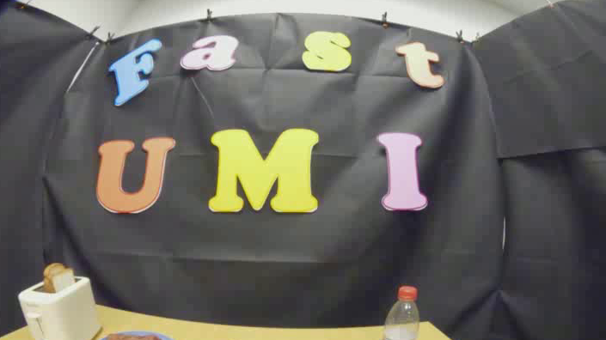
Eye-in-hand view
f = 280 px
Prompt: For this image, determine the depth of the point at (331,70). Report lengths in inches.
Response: Approximately 40.7 in.

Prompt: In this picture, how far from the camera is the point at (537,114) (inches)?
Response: Approximately 30.0 in.

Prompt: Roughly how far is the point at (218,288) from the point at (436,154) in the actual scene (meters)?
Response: Approximately 0.944 m.

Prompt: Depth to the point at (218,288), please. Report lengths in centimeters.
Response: Approximately 78.7 cm.

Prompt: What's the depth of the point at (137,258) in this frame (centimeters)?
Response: Approximately 78.8 cm.

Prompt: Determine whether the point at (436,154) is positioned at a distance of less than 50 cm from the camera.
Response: Nope.

